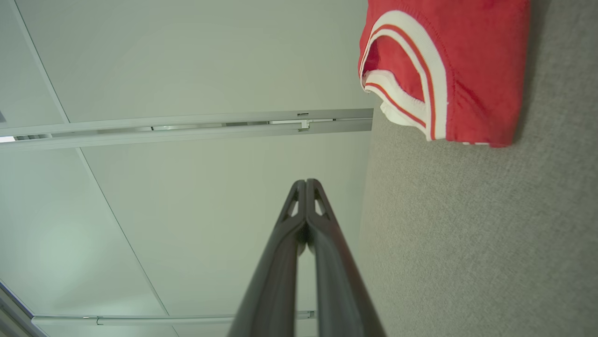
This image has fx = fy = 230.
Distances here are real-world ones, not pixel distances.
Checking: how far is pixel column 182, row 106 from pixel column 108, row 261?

about 62 centimeters

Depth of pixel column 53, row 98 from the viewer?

about 53 centimeters

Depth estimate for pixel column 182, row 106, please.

about 55 centimeters

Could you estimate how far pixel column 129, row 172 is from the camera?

about 61 centimeters

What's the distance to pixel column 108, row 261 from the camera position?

about 75 centimeters

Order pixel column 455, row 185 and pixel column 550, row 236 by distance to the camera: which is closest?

pixel column 550, row 236

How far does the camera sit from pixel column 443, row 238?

about 18 centimeters

